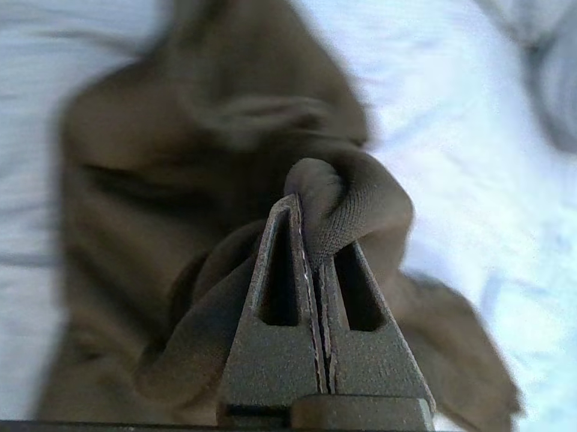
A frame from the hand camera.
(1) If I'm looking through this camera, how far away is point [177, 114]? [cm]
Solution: 31.3 cm.
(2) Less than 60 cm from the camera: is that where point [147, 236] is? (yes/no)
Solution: Yes.
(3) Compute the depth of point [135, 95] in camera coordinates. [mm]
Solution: 315 mm.
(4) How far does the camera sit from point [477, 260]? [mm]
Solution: 698 mm.
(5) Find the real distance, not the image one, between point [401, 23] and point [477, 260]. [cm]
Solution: 41.5 cm.
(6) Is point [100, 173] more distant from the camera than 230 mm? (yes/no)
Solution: Yes.
